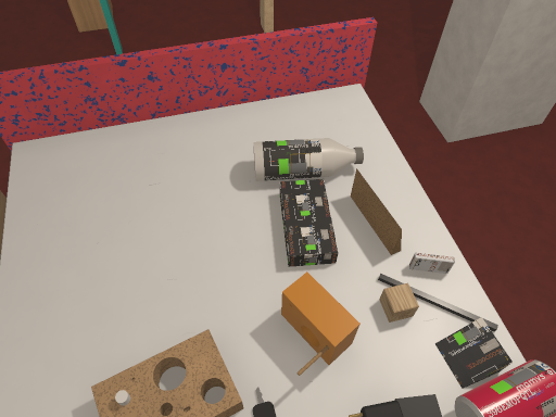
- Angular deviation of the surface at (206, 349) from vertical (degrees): 90 deg
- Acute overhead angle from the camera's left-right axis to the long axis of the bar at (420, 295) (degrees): 28 deg
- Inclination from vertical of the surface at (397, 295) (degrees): 90 deg
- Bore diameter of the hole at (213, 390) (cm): 3.1 centimetres
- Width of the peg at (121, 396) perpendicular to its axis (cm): 1.5 centimetres
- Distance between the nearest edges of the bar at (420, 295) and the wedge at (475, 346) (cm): 1.2 centimetres
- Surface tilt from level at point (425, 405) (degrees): 0 deg
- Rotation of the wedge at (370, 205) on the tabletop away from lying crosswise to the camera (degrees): 66 deg
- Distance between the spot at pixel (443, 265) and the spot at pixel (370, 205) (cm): 14.4 centimetres
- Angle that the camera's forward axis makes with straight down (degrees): 36 deg
